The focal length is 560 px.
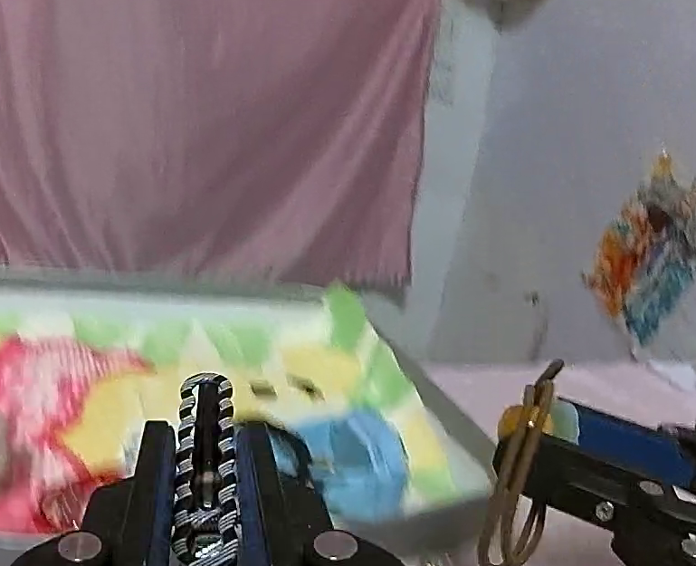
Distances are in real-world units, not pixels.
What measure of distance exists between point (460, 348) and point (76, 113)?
1244 mm

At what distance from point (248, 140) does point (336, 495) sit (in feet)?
3.927

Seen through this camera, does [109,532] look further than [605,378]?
No

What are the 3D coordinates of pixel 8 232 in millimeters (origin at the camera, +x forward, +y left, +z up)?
(1170, 816, 131)

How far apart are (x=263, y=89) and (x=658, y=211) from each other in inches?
37.33

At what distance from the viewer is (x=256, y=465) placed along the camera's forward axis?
0.322 feet

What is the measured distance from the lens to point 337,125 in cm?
140.1

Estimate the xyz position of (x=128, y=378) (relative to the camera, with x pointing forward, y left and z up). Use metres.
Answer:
(0.307, 0.129, -0.057)

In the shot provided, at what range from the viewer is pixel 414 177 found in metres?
1.546

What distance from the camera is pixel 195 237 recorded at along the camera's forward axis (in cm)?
136.4

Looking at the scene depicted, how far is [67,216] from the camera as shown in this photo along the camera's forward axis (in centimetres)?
121.6

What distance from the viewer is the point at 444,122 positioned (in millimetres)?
1559

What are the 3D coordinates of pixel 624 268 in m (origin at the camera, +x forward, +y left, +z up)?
(1.140, -0.627, 0.035)

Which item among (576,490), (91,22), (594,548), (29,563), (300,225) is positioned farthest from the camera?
(300,225)

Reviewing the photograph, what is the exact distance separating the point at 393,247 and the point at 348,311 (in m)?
1.190

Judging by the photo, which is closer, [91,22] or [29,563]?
[29,563]

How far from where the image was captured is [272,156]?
1.361m

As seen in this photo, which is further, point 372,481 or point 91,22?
point 91,22

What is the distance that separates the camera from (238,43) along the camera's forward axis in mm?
1214

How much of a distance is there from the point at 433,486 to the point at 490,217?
54.39 inches

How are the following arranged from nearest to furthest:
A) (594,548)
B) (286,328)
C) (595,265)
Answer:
1. (594,548)
2. (286,328)
3. (595,265)

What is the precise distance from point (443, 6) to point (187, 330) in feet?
4.551

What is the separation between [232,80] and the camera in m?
1.243
